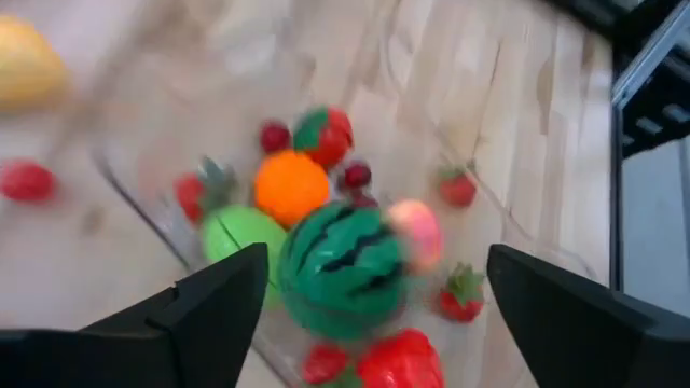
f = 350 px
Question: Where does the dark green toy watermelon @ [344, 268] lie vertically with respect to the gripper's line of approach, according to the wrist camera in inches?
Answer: That's 1.3 in down, gripper frame.

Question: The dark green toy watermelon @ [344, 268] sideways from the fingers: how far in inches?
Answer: Just about 0.5 in to the left.

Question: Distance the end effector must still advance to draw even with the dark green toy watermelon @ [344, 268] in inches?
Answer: Around 2.0 in forward.

